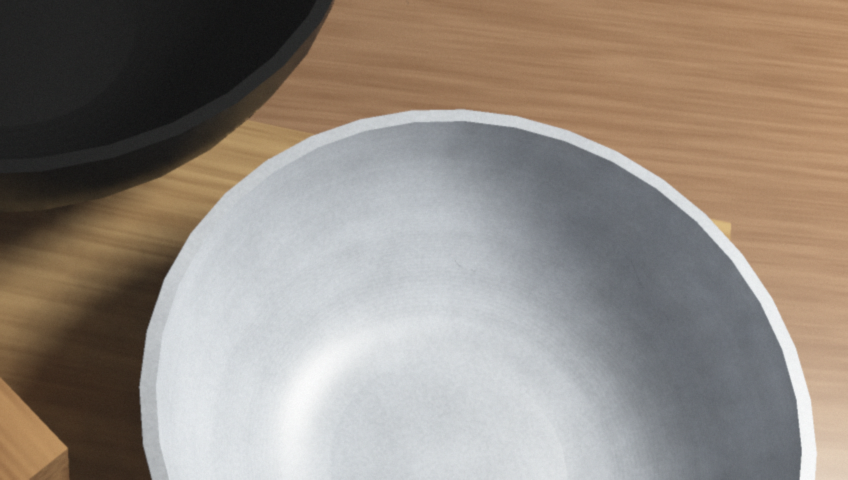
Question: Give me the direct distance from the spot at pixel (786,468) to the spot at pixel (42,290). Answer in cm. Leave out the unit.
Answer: 16.6

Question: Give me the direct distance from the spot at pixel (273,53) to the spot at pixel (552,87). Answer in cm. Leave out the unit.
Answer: 8.3

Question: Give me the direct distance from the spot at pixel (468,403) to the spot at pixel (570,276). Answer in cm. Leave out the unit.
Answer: 3.8

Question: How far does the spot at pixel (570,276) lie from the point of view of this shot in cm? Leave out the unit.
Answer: 35.1

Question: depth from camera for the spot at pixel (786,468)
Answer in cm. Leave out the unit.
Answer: 31.1

